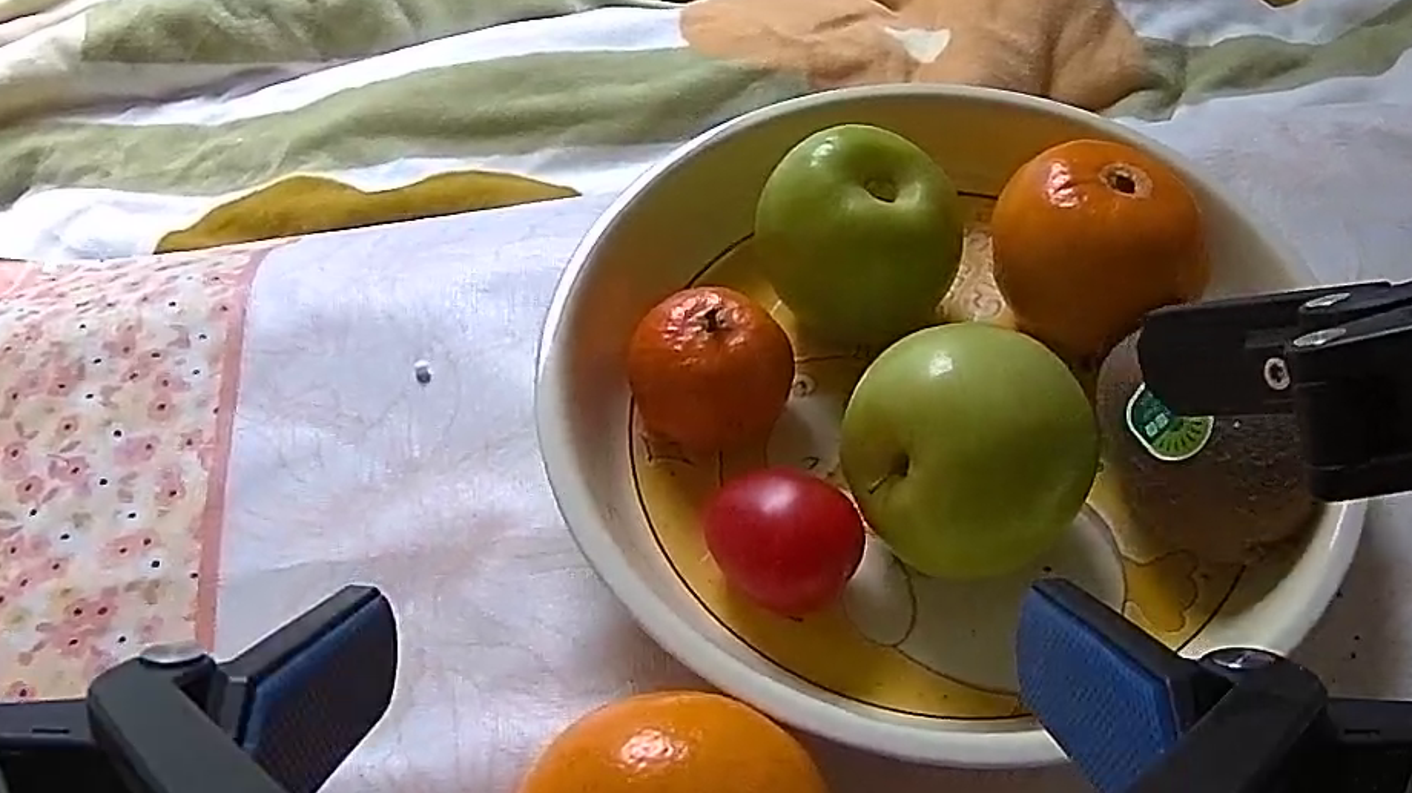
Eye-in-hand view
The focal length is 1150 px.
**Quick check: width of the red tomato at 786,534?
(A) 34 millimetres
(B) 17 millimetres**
(A) 34 millimetres

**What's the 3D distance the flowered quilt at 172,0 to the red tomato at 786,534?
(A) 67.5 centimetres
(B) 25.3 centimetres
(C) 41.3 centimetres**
(A) 67.5 centimetres

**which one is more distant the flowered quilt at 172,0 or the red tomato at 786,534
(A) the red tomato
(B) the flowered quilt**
(B) the flowered quilt

